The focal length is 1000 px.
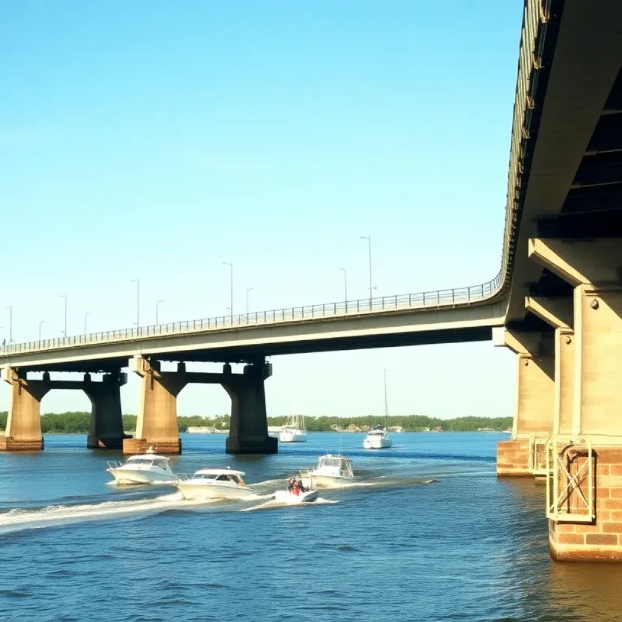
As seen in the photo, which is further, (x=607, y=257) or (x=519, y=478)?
(x=519, y=478)

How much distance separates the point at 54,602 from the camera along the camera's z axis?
28562mm

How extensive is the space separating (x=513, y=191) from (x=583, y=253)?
4.38 metres

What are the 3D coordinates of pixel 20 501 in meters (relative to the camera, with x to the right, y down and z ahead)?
(-16.80, 11.03, 57.72)

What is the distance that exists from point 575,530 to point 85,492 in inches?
1564

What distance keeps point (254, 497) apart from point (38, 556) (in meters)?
23.6

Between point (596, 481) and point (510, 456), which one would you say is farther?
point (510, 456)

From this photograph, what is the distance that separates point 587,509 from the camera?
3219 centimetres

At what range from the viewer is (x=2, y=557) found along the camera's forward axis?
119 feet

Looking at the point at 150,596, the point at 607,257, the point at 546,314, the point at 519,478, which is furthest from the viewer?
the point at 519,478

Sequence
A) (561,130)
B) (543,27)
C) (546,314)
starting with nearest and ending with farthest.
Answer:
(543,27) → (561,130) → (546,314)

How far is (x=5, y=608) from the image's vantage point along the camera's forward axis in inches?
1091

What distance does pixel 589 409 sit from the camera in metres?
36.2

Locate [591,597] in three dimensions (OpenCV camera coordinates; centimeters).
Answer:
(782, 797, 2772)

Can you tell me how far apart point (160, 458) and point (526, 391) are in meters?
28.8

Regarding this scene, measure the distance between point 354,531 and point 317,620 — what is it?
18.0 metres

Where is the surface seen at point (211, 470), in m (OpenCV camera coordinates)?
(-5.91, 9.48, 59.25)

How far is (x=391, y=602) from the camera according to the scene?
92.4ft

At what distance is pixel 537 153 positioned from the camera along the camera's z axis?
90.0 feet

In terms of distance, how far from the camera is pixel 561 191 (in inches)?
1267

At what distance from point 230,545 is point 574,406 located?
14454 mm

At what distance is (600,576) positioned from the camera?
30.3 meters
